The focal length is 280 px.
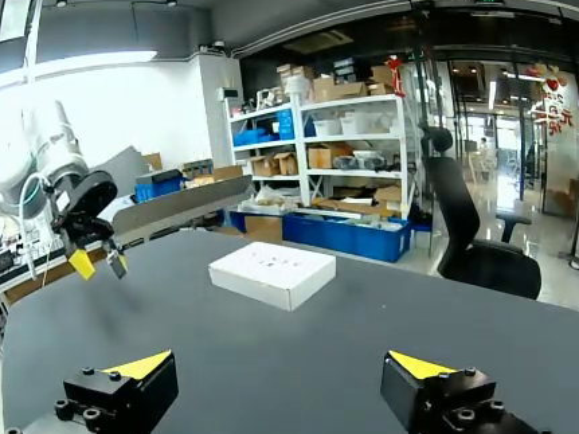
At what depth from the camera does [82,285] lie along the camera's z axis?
0.575 metres

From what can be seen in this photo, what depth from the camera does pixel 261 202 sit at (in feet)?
11.030

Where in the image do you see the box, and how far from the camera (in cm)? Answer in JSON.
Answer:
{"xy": [273, 274], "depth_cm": 46.2}

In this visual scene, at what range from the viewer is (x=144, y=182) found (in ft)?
7.234

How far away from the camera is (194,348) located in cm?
33.9

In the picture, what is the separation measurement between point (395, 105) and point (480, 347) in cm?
254.7

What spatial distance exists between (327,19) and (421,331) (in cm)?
352.6

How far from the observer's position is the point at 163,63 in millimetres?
3250

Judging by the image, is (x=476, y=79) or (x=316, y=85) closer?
(x=316, y=85)

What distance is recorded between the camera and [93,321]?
1.345ft

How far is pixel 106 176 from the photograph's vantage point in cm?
37.1

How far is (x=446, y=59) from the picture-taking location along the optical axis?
341.0 cm

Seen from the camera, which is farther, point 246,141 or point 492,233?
point 246,141

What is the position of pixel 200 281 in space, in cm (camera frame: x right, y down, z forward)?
(-18.1, 12.8, 54.7)

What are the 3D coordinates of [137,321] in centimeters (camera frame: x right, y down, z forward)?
(-26.1, 17.1, 40.9)

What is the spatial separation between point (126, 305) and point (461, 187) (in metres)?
1.552

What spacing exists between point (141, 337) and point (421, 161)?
2.683 meters

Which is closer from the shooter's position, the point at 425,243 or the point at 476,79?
the point at 425,243
